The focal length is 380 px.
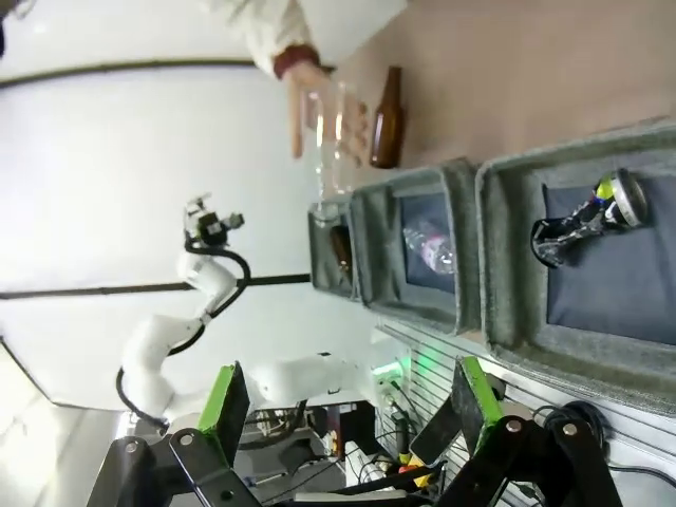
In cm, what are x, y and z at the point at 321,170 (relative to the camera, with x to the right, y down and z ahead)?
(-5.2, -27.3, 113.0)

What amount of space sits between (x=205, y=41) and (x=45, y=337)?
1371 mm

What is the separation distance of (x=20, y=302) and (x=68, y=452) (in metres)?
1.218

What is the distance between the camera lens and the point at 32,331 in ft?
3.985

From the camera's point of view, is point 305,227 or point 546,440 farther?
point 305,227

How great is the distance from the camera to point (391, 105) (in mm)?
659

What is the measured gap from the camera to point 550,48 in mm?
355

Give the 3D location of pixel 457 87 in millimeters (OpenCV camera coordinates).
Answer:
(183, -267, 527)

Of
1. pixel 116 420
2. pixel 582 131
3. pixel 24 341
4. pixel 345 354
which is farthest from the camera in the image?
pixel 116 420

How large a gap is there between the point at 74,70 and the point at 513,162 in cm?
170.0

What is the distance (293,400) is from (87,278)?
965mm

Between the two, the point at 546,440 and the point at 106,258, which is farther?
the point at 106,258

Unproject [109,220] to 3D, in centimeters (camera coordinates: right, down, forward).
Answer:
(-87.1, -15.6, 127.0)

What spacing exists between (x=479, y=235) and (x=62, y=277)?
1.468 metres

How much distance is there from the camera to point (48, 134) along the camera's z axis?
46.50 inches

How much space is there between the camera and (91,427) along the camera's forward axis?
1972 millimetres

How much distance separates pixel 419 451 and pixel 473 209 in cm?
47.7

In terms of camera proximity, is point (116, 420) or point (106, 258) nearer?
point (106, 258)

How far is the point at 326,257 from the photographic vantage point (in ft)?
3.248

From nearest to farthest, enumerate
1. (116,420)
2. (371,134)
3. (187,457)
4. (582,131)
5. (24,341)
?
1. (187,457)
2. (582,131)
3. (371,134)
4. (24,341)
5. (116,420)

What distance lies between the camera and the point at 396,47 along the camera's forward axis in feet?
2.207

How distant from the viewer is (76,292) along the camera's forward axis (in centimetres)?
122.1

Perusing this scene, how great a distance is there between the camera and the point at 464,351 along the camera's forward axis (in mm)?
776
